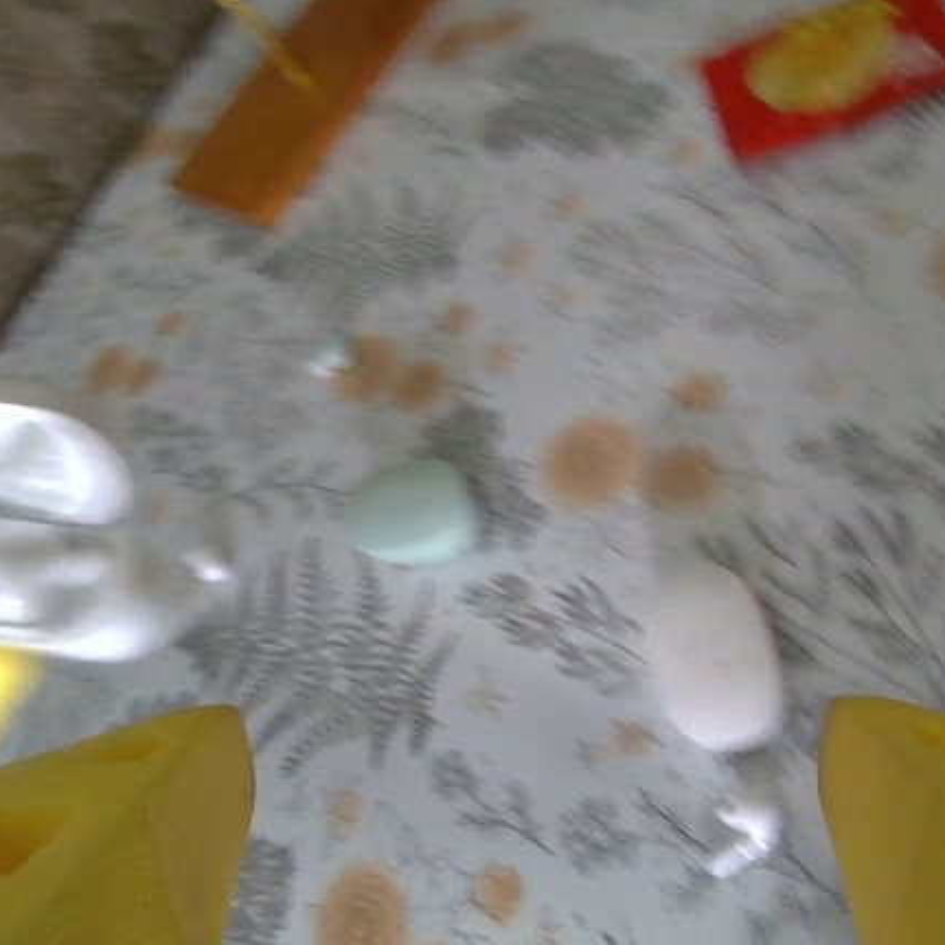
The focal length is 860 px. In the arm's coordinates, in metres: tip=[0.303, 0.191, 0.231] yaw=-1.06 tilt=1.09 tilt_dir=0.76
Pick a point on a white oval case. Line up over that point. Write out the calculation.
White oval case: pixel (715, 654)
Spot straight below the gripper: (839, 894)
Offset right in the picture: about -0.019 m
Offset up in the picture: about 0.066 m
Picture right, in the arm's axes = (cos(yaw), sin(yaw)) = (cos(-1.06), sin(-1.06)) = (0.489, -0.872)
Picture up, in the arm's axes = (-sin(yaw), cos(yaw)) = (0.872, 0.489)
Move = offset right * picture right + offset up * picture up = -0.019 * (0.489, -0.872) + 0.066 * (0.872, 0.489) = (0.048, 0.049) m
Target = tip + move = (0.303, 0.191) + (0.048, 0.049) = (0.351, 0.240) m
Length of the move = sqrt(0.048^2 + 0.049^2) = 0.069 m
Already lined up (within 0.02 m)? 0.069 >= 0.02, so no
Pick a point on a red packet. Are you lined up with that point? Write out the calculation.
Red packet: pixel (838, 60)
Spot straight below the gripper: (839, 894)
Offset right in the picture: about 0.072 m
Offset up in the picture: about 0.310 m
Picture right, in the arm's axes = (cos(yaw), sin(yaw)) = (cos(-1.06), sin(-1.06)) = (0.489, -0.872)
Picture up, in the arm's axes = (-sin(yaw), cos(yaw)) = (0.872, 0.489)
Move = offset right * picture right + offset up * picture up = 0.072 * (0.489, -0.872) + 0.310 * (0.872, 0.489) = (0.306, 0.089) m
Target = tip + move = (0.303, 0.191) + (0.306, 0.089) = (0.609, 0.280) m
Length of the move = sqrt(0.306^2 + 0.089^2) = 0.319 m
Lined up (within 0.02 m)? 0.319 >= 0.02, so no
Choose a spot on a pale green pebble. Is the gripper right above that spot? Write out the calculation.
Pale green pebble: pixel (413, 509)
Spot straight below the gripper: (839, 894)
Offset right in the picture: about -0.136 m
Offset up in the picture: about 0.145 m
Picture right, in the arm's axes = (cos(yaw), sin(yaw)) = (cos(-1.06), sin(-1.06)) = (0.489, -0.872)
Picture up, in the arm's axes = (-sin(yaw), cos(yaw)) = (0.872, 0.489)
Move = offset right * picture right + offset up * picture up = -0.136 * (0.489, -0.872) + 0.145 * (0.872, 0.489) = (0.060, 0.189) m
Target = tip + move = (0.303, 0.191) + (0.060, 0.189) = (0.363, 0.380) m
Length of the move = sqrt(0.060^2 + 0.189^2) = 0.198 m
Lined up (within 0.02 m)? 0.198 >= 0.02, so no
